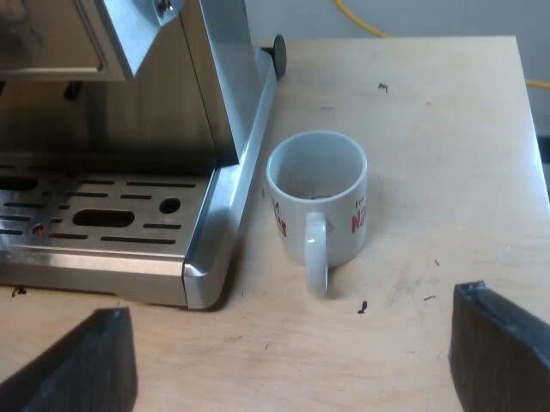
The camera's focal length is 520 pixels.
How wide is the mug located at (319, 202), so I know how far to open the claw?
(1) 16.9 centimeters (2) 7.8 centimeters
2
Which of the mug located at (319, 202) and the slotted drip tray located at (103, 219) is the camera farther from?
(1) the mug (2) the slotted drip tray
2
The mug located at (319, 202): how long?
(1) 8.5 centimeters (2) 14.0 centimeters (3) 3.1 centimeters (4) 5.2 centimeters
2
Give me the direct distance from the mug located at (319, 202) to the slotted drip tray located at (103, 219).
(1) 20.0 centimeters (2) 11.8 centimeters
1
